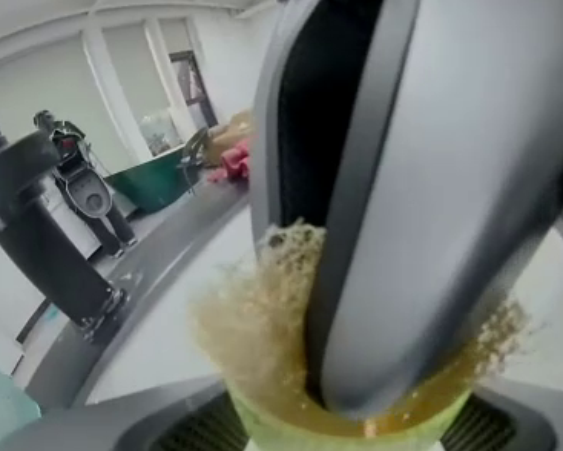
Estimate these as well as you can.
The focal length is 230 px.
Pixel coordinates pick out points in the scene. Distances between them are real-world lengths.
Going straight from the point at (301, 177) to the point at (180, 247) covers 18.5 centimetres.
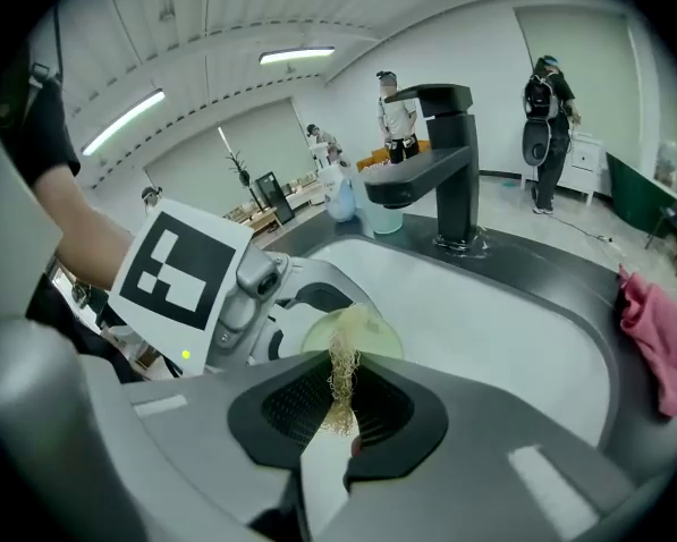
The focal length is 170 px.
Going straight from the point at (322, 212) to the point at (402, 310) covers 38.8 centimetres.
